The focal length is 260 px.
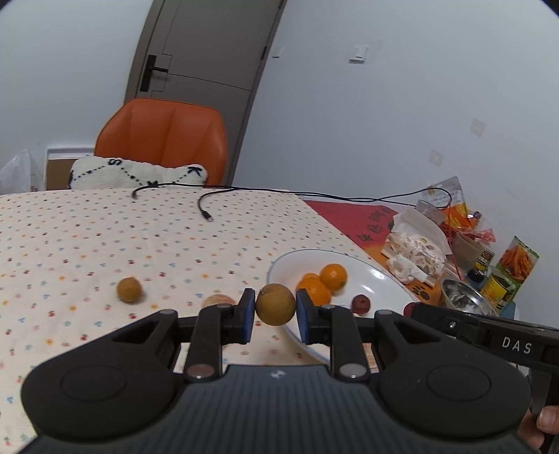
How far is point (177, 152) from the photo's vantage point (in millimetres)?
835

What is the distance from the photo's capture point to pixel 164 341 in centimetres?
7.5

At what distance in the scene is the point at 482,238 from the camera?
0.618 metres

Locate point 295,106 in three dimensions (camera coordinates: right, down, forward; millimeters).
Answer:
(100, -718, 1349)

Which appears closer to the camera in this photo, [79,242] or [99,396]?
[99,396]

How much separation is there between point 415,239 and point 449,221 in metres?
0.244

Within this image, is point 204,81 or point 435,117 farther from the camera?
point 204,81

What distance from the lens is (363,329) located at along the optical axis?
0.327ft

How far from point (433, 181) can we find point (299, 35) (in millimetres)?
1220

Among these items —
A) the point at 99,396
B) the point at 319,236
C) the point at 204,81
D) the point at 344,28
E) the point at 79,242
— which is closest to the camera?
the point at 99,396

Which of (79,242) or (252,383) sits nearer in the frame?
(252,383)

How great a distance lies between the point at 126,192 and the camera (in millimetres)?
431

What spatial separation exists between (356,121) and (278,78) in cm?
72.6

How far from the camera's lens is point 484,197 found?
64.6 cm

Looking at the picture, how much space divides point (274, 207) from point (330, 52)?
108.5 cm

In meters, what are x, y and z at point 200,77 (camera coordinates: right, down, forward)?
(-0.496, -0.998, 1.393)

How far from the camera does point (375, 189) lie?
100.5 centimetres

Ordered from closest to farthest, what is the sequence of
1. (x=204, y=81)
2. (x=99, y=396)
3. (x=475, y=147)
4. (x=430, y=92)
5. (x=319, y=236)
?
(x=99, y=396) → (x=319, y=236) → (x=475, y=147) → (x=430, y=92) → (x=204, y=81)

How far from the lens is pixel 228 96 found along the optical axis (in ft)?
5.153

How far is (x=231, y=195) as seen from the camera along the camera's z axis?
56.2 centimetres

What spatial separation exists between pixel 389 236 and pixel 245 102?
155.7cm

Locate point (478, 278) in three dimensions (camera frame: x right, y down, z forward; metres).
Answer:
(0.549, 0.122, 0.551)

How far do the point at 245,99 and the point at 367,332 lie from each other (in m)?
1.852
